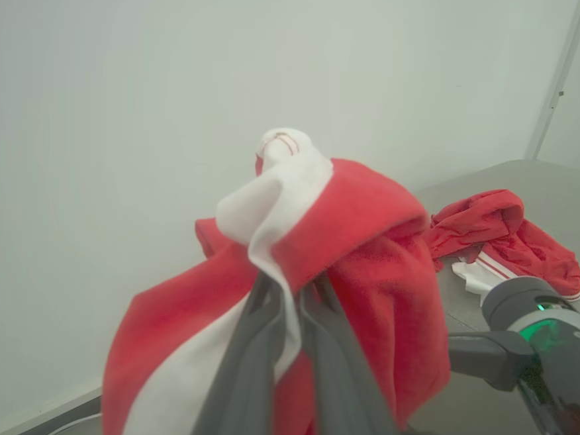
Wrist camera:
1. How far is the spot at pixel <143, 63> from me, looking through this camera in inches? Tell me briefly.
Close to 17.0 inches.
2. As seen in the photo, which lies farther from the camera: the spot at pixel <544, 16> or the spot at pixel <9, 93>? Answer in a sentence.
It's the spot at pixel <544, 16>.
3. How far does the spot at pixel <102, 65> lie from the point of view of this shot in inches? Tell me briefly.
Close to 16.0 inches.
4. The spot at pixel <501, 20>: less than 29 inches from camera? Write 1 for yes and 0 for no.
0
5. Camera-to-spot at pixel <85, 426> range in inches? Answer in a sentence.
Its depth is about 23.5 inches.
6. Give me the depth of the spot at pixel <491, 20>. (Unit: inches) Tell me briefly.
Roughly 35.4 inches from the viewpoint.
